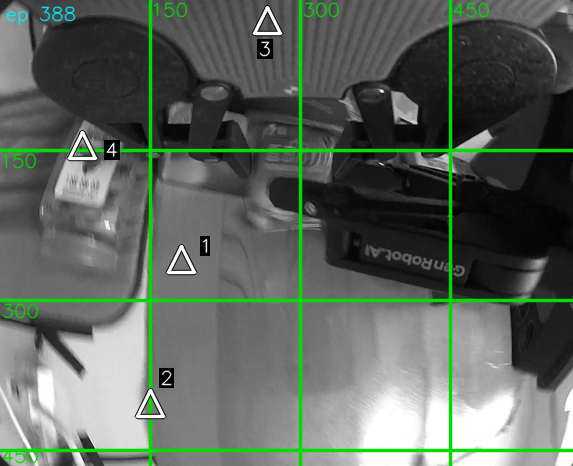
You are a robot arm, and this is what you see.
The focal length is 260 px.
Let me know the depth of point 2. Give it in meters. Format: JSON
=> {"answer_m": 0.243}
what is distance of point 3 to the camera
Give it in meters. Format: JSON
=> {"answer_m": 0.035}
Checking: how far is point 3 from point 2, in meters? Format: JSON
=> {"answer_m": 0.362}
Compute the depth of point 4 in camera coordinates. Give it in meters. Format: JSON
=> {"answer_m": 0.199}
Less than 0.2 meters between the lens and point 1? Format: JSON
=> {"answer": false}
